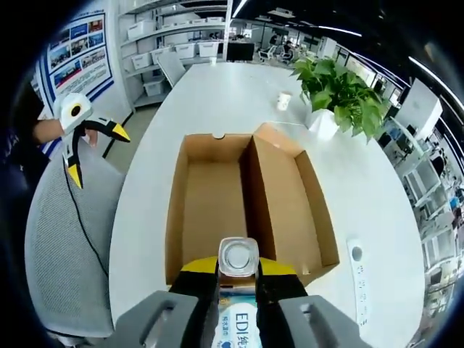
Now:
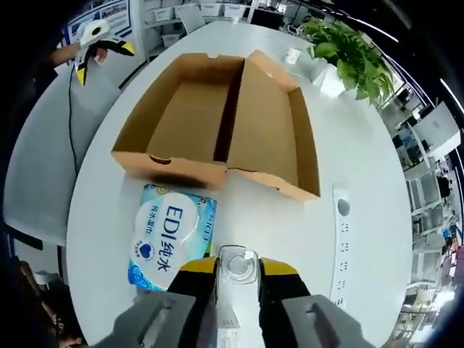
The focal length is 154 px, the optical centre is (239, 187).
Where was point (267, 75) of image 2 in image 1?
[274, 147]
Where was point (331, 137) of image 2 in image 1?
[338, 190]
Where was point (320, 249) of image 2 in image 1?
[342, 293]
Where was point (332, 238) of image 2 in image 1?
[351, 282]
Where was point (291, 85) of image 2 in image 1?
[296, 149]
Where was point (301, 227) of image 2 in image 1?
[327, 284]
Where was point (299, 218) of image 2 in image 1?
[324, 279]
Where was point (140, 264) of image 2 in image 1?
out of view
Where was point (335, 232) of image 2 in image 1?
[352, 276]
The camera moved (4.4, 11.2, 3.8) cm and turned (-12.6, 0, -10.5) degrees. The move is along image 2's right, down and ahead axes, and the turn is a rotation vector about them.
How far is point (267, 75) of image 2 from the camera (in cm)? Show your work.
In image 1: (274, 147)
Lens distortion: too large to triangulate
Estimated depth ≈ 28.8 cm
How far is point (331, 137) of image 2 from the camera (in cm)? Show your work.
In image 1: (338, 190)
Lens distortion: too large to triangulate
Estimated depth ≈ 34.2 cm
